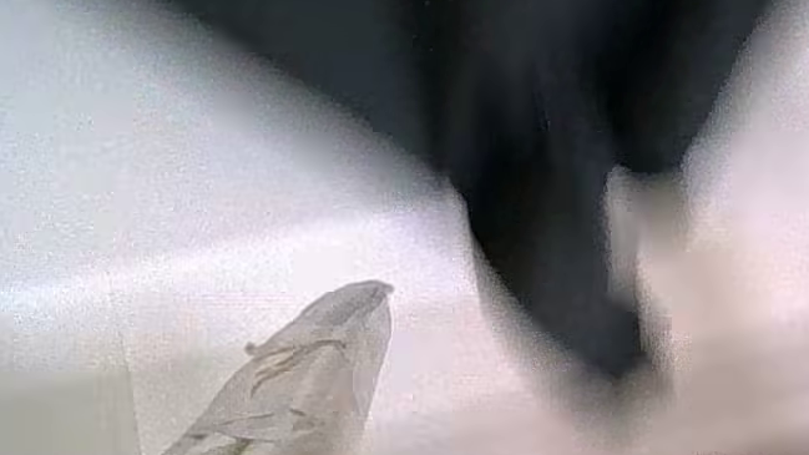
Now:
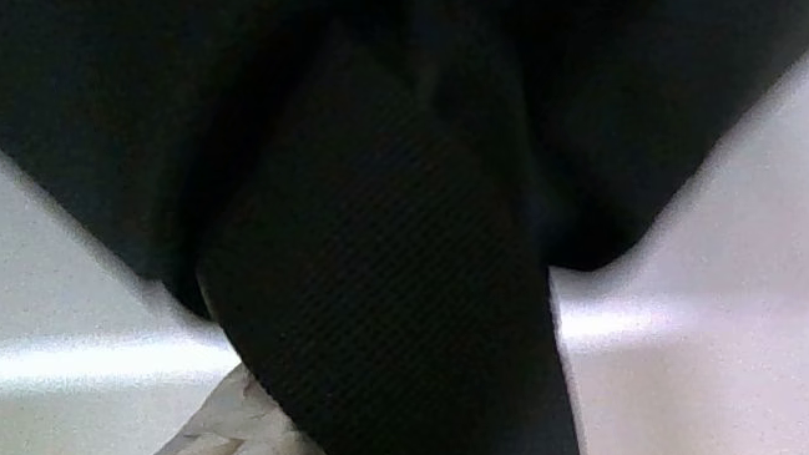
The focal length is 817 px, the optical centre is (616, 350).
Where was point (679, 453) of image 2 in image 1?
[706, 265]
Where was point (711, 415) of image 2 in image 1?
[731, 230]
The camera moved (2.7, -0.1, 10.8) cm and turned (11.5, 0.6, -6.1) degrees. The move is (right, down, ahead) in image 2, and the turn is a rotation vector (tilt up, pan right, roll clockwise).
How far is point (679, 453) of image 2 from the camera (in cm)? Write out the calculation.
In image 1: (706, 265)
Lens distortion: small
Corrected for the turn = (706, 265) rotated by (-11.5, -0.6, 6.1) degrees = (697, 439)
Shift in x = 697 - 679 = 18 px
Pixels from centre = 697 - 616 = 81 px
Depth = (focal length * move right - pixels from centre * move ahead) / shift = (817 * 2.7 - 81 * 10.8) / 18 = (2205.9 - 874.8) / 18 = 1331.1 / 18 = 73.9 cm
